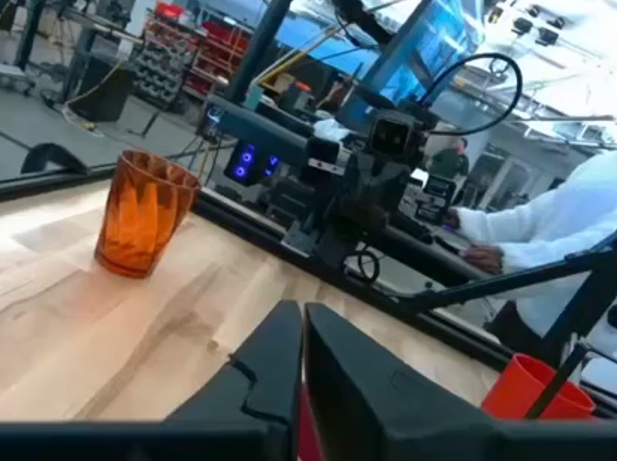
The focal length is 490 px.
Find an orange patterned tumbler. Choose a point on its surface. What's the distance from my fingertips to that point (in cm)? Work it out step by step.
Where the fingertips would meet: pixel (303, 323), depth ≈ 11.0 cm
Orange patterned tumbler: pixel (156, 188), depth ≈ 47.7 cm
Forward = object depth - fingertip depth = 47.7 - 11.0 = 36.7 cm
Right of the fingertips ≈ -11.1 cm
Down from the fingertips ≈ -6.8 cm
Distance = √(forward² + right² + down²) = √(36.7² + (-11.1)² + (-6.8)²) = 38.9 cm
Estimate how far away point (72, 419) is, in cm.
30.3
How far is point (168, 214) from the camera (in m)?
0.494
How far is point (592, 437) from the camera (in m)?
0.035
